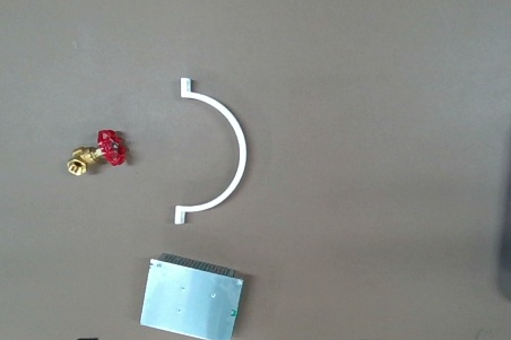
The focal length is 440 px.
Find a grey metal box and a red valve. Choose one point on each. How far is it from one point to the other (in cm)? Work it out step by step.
Grey metal box: pixel (191, 301), depth ≈ 60.3 cm
Red valve: pixel (113, 148), depth ≈ 57.6 cm
Offset across the image ≈ 22.9 cm
Depth offset = 60.3 - 57.6 = 2.7 cm
Straight-line distance = √(offset across the image² + depth offset²) = √(22.9² + 2.7²) = 23.1 cm
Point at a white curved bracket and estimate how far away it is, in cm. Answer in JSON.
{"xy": [187, 84], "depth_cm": 58.2}
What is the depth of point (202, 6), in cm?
58.2
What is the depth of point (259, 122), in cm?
60.0
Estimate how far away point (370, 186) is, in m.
0.603
